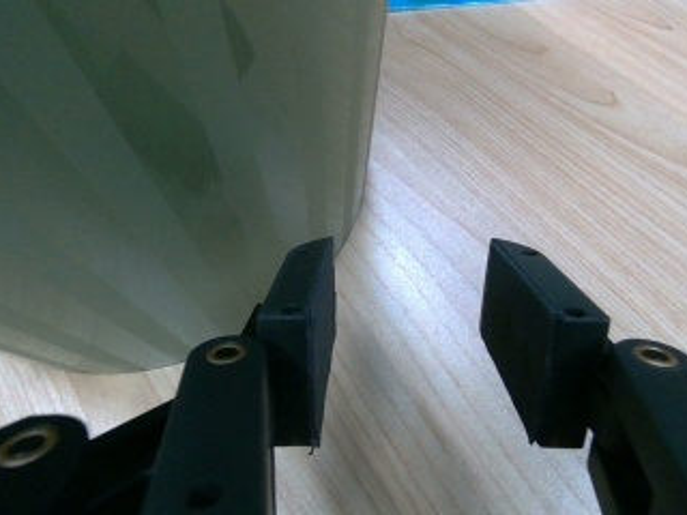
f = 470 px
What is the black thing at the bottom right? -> A gripper finger
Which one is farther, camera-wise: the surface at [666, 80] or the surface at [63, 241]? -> the surface at [666, 80]
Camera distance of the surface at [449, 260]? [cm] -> 16.2 centimeters
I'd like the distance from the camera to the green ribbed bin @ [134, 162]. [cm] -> 7.9 centimeters
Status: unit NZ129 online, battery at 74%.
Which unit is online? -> The unit online is NZ129.
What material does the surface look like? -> Wood
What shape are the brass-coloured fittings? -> Round
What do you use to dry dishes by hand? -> A tea towel
